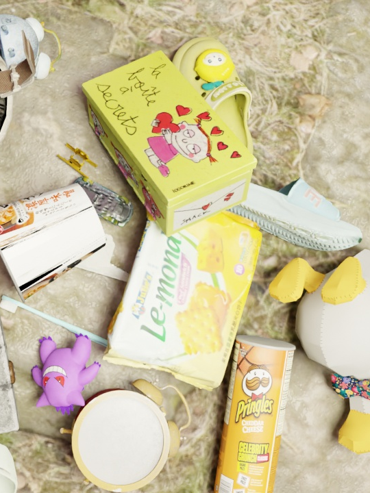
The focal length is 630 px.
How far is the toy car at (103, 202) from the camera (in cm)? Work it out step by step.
Edges: (74, 181), (132, 213)
Physical size across the view ≈ 8.8 cm
Size in pixels = √((132 - 74)² + (213 - 181)²) = 66 px
Distance = focal length × physical size / size in pixels = 630 × 8.8 / 66 = 84.0 cm
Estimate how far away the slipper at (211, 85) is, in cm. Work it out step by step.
Edges: (173, 56), (253, 149)
Physical size across the view ≈ 16.5 cm
Size in pixels = √((253 - 173)² + (149 - 56)²) = 123 px
Distance = focal length × physical size / size in pixels = 630 × 16.5 / 123 = 84.5 cm
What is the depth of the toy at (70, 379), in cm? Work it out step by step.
Edges: (79, 334), (79, 406)
Physical size across the view ≈ 9.0 cm
Size in pixels = 406 - 334 = 72 px
Distance = focal length × physical size / size in pixels = 630 × 9.0 / 72 = 78.8 cm
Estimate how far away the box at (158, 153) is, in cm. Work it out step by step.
Edges: (122, 66), (218, 212)
Physical size across the view ≈ 21.6 cm
Size in pixels = √((218 - 122)² + (212 - 66)²) = 175 px
Distance = focal length × physical size / size in pixels = 630 × 21.6 / 175 = 77.8 cm
